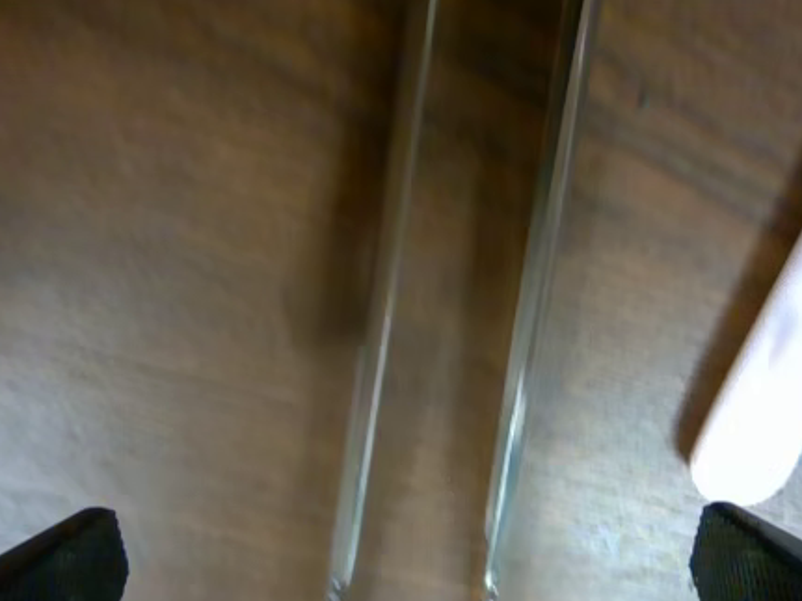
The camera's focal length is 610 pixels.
Please find the distance between the thin metal utensil at 380,289 and the gripper's fingertips. Give it in centimeters.
4.7 centimeters
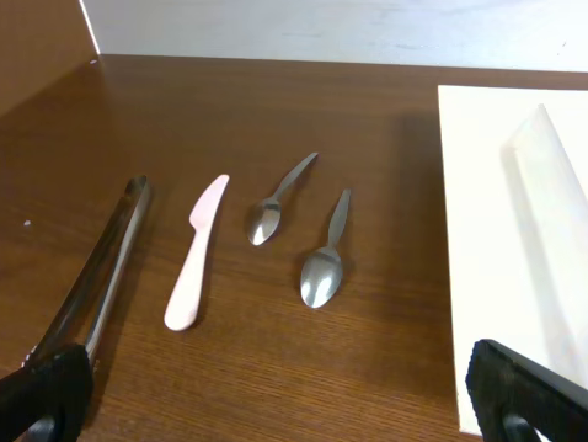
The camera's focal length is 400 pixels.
Please find the distance between the large metal spoon at 321,275 and the gripper's fingertips. Give it in centimeters.
18.0 centimeters
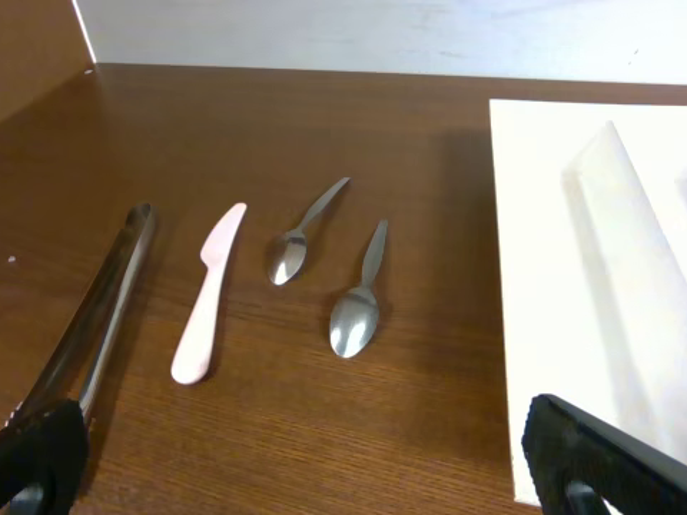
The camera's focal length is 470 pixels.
Please find the distance between the large metal spoon at 354,319 and the gripper's fingertips. Give it in centimeters.
18.0 centimeters
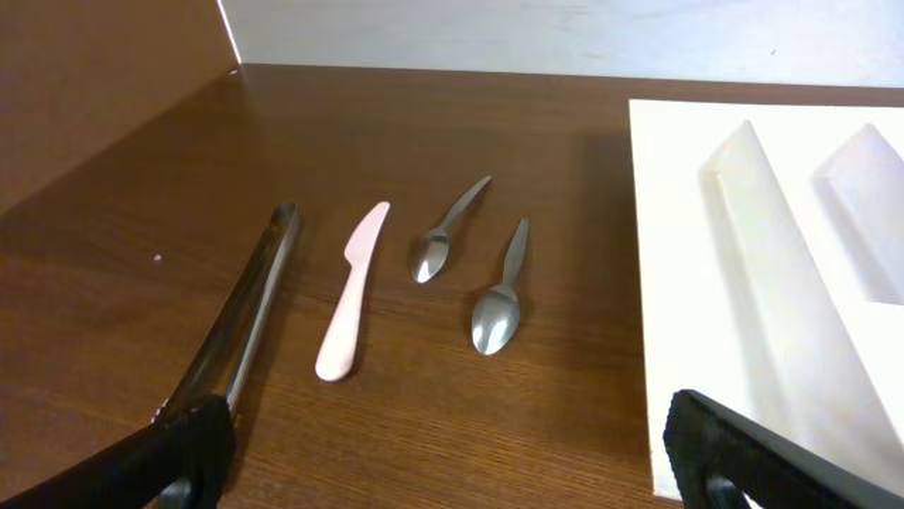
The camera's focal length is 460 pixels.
Please find the distance between the pink plastic knife at 341,340 and the gripper's fingertips. Give it in centimeters.
19.8 centimeters
